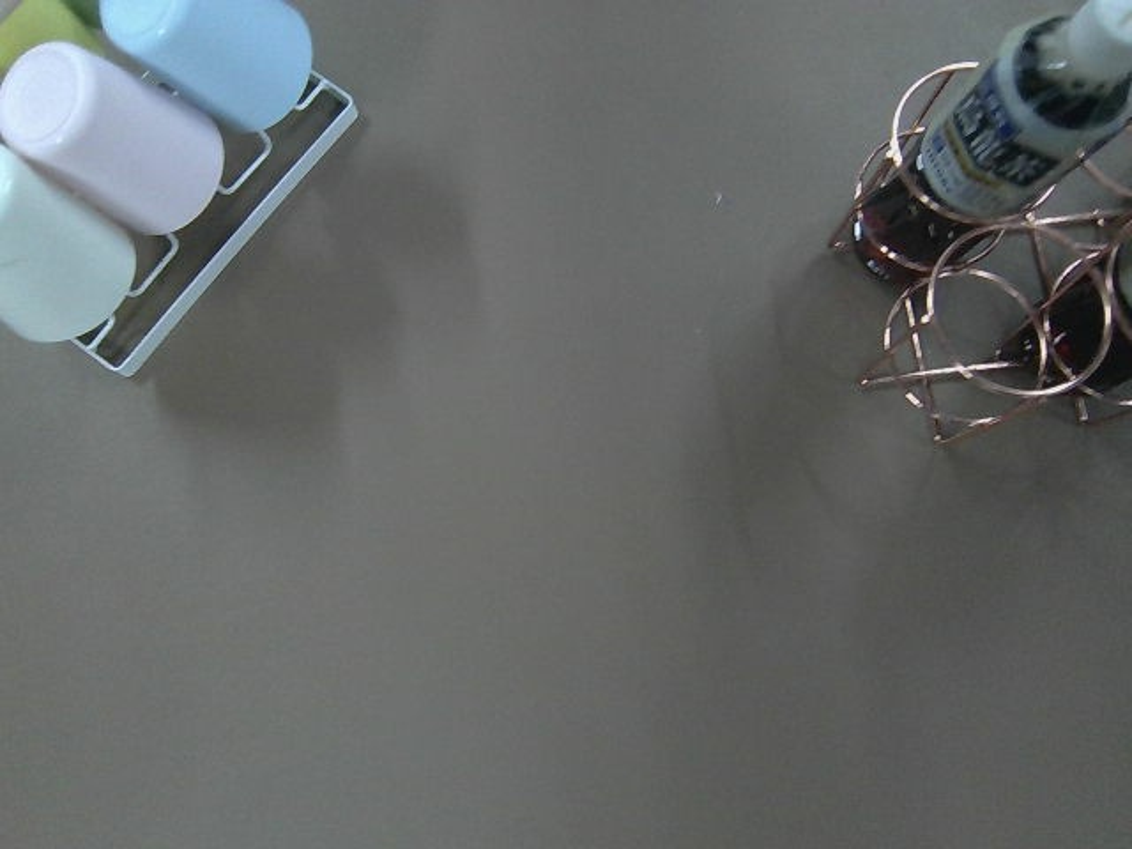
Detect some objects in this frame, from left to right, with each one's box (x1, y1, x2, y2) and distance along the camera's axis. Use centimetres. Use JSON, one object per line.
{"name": "pale mint plastic cup", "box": [0, 145, 136, 341], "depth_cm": 39.8}
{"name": "pale mint plastic cup", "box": [0, 42, 225, 235], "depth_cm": 40.6}
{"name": "white cup rack", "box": [74, 73, 359, 377], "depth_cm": 53.8}
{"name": "blue plastic cup", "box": [101, 0, 313, 131], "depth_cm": 43.0}
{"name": "white cup rack", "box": [828, 62, 1132, 444], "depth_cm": 51.4}
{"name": "dark glass bottle", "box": [853, 0, 1132, 285], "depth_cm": 32.6}

